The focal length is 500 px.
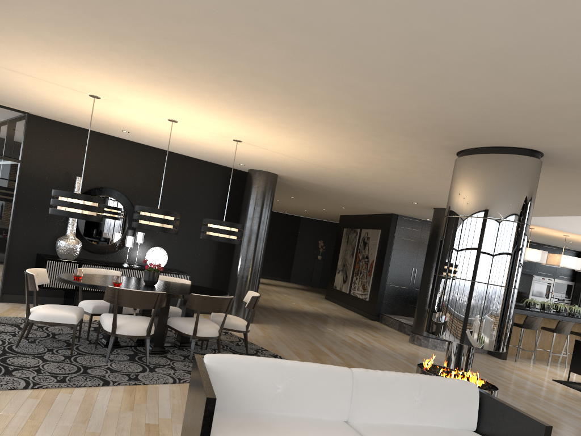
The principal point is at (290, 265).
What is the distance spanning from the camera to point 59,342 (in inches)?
221

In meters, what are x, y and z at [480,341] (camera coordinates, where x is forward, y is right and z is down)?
(4.56, 1.73, 0.69)

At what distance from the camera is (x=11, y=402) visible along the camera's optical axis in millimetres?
3782

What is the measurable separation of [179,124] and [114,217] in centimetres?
263

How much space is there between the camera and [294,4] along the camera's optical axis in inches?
100

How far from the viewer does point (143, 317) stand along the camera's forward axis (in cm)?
561

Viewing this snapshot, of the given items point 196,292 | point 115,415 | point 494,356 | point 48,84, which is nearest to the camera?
point 115,415

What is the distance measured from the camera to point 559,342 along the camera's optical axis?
1097 cm

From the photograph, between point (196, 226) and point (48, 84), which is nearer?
point (48, 84)

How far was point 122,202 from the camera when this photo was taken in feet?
26.4

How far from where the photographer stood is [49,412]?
3716 millimetres

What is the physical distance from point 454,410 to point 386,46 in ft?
7.76

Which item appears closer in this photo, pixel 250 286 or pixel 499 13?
pixel 499 13

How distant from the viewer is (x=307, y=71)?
11.4ft

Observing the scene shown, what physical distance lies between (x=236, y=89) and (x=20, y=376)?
121 inches

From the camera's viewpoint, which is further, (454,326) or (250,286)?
(250,286)

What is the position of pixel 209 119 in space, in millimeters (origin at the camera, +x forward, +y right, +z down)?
(5523, -898, -1615)

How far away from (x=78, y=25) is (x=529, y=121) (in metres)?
3.27

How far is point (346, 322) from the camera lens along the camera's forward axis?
37.7ft

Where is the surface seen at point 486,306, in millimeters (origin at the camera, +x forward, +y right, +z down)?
(4545, 1779, 370)

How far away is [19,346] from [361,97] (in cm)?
417

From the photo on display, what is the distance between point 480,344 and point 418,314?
5464 mm

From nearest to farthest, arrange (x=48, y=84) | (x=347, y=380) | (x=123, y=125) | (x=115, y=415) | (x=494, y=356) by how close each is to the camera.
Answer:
(x=347, y=380), (x=115, y=415), (x=48, y=84), (x=123, y=125), (x=494, y=356)
